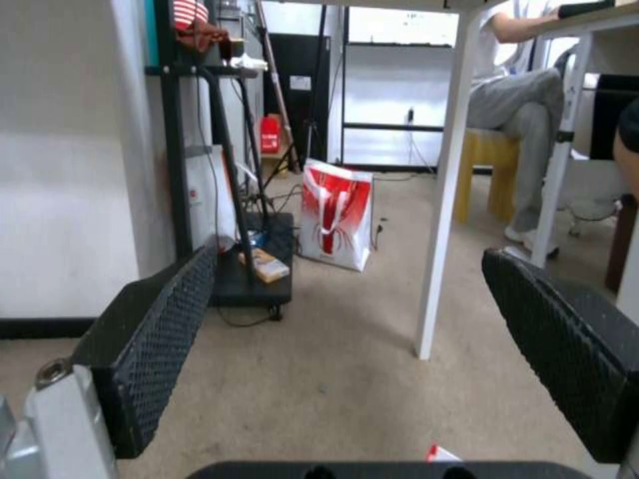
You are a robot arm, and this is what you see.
From the look of it, the spot at <230, 202> is 112.5 cm from the camera.
Seen from the camera, the spot at <618, 243> lies at a depth of 130.6 cm.
Looking through the camera, the spot at <248, 360> is about 89.4 cm away.
Comparing the spot at <325, 415> with the spot at <390, 345>, the object at greater depth is the spot at <390, 345>.
The vector from the spot at <365, 88> to the spot at <325, 415> has a length of 242.9 cm.
Between the spot at <12, 125> and the spot at <365, 88>, the one lying at greater depth is the spot at <365, 88>.
A straight line from the spot at <390, 345> to the spot at <248, 360> would be 41.5 cm long.
